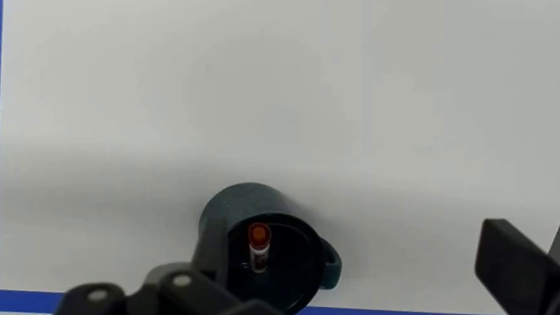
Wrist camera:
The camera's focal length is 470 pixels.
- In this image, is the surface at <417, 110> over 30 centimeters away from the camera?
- Yes.
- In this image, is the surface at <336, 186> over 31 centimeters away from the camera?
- Yes.
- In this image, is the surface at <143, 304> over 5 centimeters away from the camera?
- Yes.
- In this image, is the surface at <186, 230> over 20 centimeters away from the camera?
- Yes.
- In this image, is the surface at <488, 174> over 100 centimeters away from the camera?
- No.
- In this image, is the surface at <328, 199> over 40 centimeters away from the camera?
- Yes.
